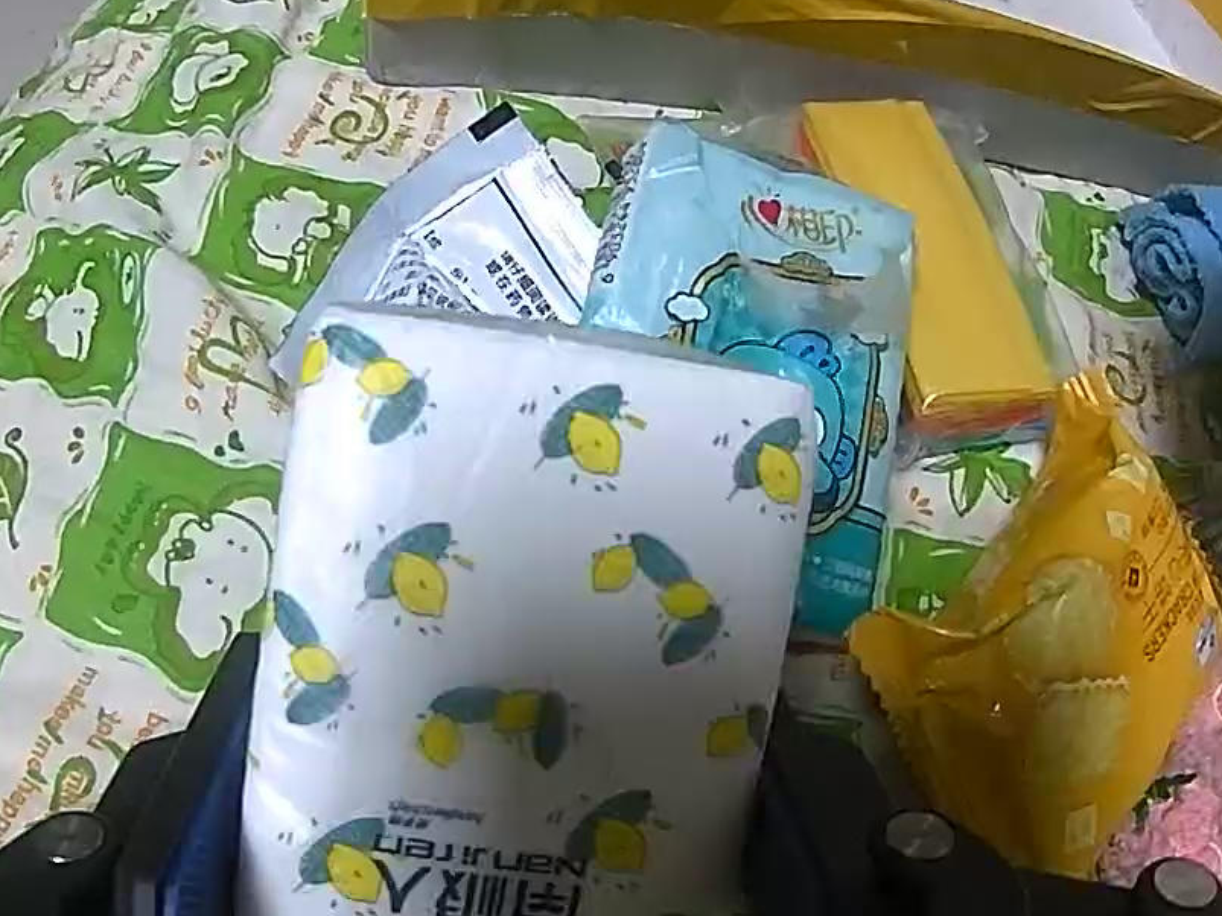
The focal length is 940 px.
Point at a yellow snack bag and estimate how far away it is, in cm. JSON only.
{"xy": [1062, 618], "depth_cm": 11.7}
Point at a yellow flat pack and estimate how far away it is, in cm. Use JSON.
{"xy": [941, 253], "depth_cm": 16.8}
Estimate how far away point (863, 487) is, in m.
0.138
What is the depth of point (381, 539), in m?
0.088
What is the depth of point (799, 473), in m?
0.092
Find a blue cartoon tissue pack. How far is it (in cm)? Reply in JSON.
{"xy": [789, 314], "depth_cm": 14.1}
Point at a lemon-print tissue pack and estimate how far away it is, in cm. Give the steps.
Position in the image: (530, 603)
Endpoints: (263, 638), (773, 698)
Size in pixels = sqrt((773 - 263)^2 + (698 - 638)^2) = 514 px
Actual size: about 5.1 cm
Depth = focal length * actual size / size in pixels = 940 * 5.1 / 514 = 9.3 cm
